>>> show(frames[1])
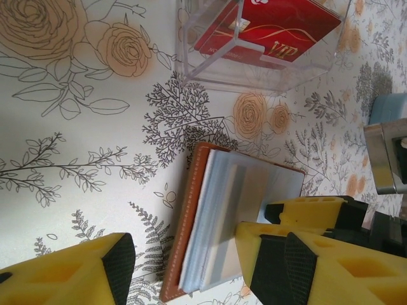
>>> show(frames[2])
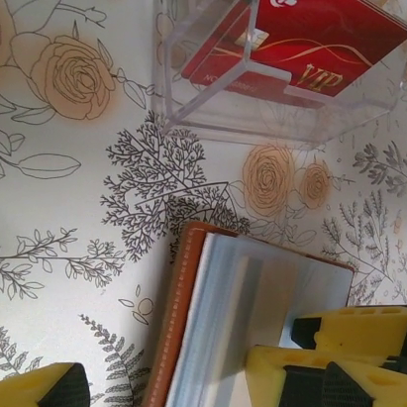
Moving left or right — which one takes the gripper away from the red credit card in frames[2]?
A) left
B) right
A) left

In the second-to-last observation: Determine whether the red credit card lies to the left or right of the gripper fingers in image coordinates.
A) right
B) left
A) right

